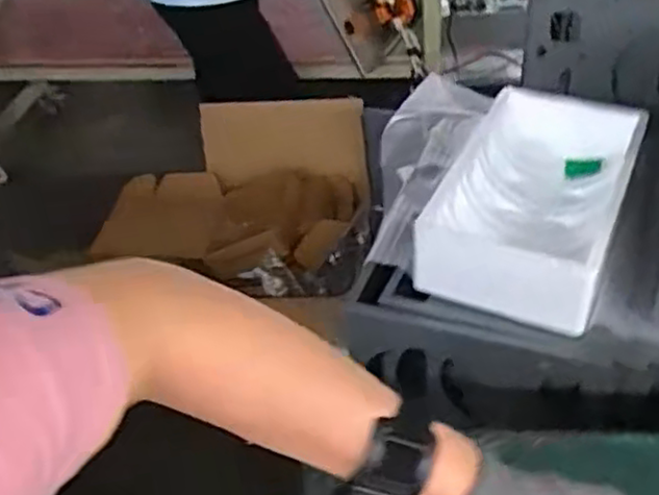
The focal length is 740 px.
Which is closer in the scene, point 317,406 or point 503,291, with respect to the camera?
point 317,406

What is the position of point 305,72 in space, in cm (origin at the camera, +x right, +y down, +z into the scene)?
(-7.0, -52.1, 219.4)

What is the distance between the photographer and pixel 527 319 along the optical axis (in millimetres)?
1021

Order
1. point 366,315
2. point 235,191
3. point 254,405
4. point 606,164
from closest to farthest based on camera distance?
point 254,405, point 366,315, point 606,164, point 235,191

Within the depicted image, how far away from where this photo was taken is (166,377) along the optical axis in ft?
1.218

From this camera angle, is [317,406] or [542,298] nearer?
[317,406]

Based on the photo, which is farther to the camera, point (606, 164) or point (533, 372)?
point (606, 164)

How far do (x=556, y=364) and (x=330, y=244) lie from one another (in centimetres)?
76.9

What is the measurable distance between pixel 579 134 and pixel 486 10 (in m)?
1.594

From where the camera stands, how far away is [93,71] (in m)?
2.234

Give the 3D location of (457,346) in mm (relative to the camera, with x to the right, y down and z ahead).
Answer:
(188, 145, 1069)

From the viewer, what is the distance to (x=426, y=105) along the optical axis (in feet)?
4.833

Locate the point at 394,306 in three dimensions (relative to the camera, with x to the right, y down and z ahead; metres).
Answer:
(0.095, 0.087, 1.079)

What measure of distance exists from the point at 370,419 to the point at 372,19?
75.57 inches

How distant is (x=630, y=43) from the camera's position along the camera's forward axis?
130.3 centimetres

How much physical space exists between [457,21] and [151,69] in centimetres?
115.1

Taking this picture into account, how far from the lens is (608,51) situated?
4.384 feet

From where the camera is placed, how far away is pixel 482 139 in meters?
1.237

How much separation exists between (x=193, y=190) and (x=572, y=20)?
44.92 inches

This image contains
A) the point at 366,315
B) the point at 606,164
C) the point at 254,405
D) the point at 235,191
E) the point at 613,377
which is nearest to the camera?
the point at 254,405

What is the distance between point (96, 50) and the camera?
2.224m

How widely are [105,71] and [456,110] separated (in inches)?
47.96

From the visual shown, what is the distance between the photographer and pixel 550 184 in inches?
48.90
